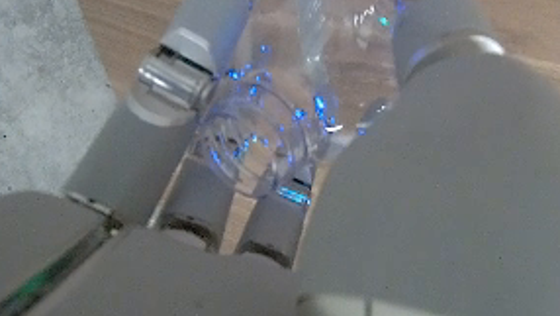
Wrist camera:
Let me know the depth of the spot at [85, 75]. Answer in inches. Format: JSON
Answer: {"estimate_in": 16.1}
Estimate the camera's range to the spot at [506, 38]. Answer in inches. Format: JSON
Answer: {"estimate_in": 7.6}
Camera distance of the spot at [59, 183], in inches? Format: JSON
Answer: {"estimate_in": 16.5}
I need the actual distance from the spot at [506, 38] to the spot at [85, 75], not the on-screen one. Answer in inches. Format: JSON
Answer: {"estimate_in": 13.8}
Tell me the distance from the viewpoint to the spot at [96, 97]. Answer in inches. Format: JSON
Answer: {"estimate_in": 16.7}
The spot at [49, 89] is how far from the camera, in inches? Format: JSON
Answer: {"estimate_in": 15.3}
